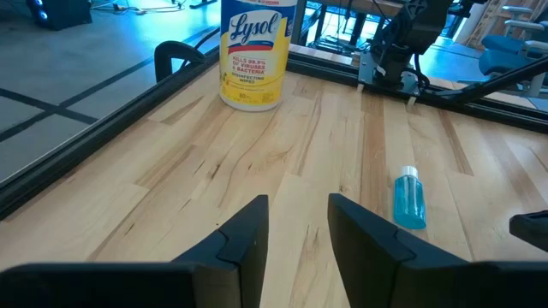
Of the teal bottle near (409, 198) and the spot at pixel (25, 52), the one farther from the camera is the spot at pixel (25, 52).
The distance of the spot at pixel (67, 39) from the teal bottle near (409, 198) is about 3.52 m.
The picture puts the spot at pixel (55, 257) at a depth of 0.23 m.
